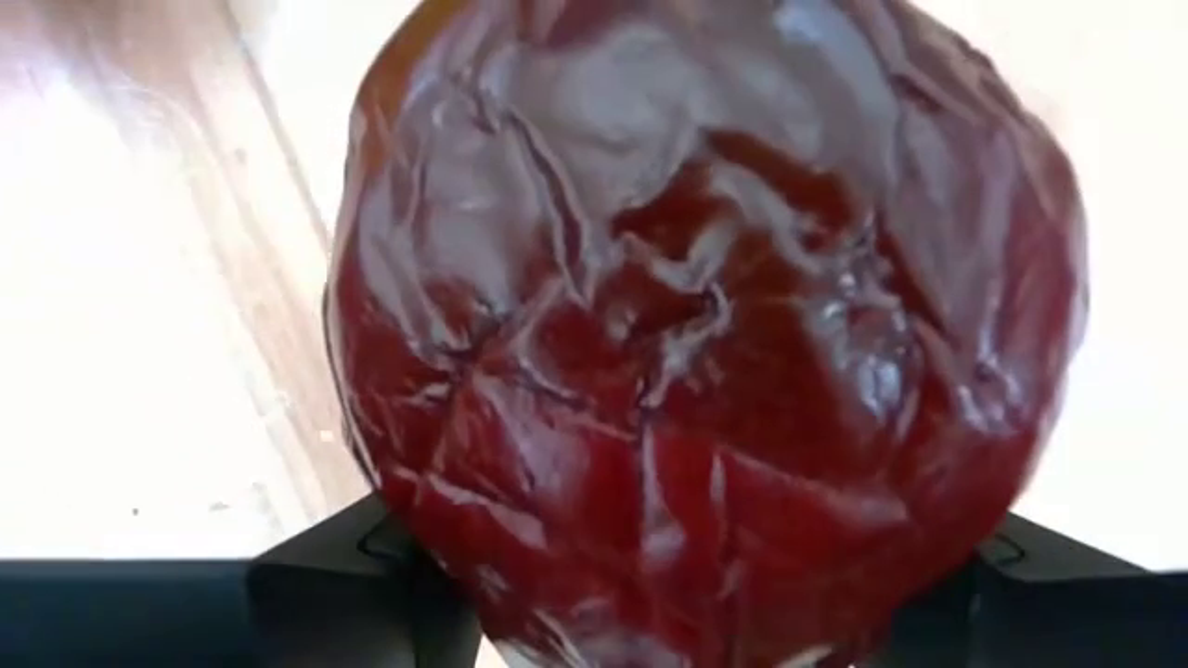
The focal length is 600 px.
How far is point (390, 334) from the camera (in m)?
0.066
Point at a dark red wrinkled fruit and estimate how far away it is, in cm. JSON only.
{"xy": [706, 318], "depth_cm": 6.0}
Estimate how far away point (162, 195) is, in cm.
11.4
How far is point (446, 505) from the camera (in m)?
0.065
